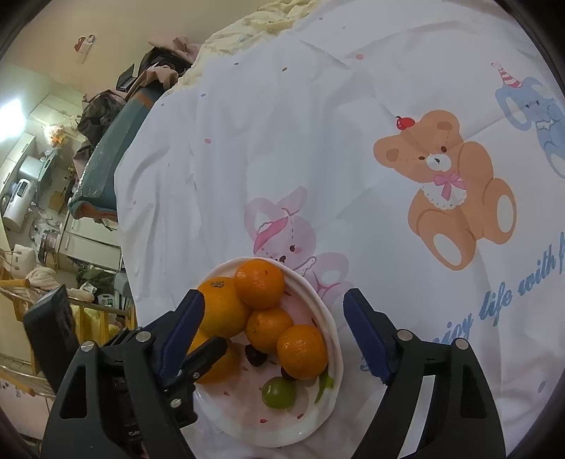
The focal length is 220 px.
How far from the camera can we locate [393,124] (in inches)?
6.36

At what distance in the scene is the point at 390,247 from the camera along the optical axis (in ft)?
0.47

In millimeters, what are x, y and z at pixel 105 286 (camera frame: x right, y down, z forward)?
(-1735, 530, 1699)

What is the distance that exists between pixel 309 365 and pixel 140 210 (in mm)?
403

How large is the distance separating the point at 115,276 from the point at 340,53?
217.8 cm

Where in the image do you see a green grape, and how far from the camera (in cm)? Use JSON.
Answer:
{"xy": [278, 392], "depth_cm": 15.0}

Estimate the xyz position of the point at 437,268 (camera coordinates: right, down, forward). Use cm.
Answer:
(11.2, 2.3, 11.7)

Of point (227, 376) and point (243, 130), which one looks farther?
point (243, 130)

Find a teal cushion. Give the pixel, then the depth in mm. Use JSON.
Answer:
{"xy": [106, 162], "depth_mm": 382}

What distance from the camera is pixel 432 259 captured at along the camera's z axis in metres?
0.12

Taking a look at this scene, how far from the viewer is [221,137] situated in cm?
30.2

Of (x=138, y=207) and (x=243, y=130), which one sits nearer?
(x=243, y=130)

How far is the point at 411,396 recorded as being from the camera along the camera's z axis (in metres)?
0.04

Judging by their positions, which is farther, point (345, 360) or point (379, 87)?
point (379, 87)

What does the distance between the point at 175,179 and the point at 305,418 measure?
410 mm

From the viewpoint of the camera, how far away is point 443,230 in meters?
0.12

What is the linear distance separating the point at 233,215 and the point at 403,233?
7.49 inches

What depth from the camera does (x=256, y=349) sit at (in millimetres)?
183

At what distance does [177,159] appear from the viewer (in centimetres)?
39.5

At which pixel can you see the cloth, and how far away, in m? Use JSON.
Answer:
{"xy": [353, 124], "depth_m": 0.187}

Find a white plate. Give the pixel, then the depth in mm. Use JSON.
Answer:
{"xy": [328, 319], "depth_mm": 146}
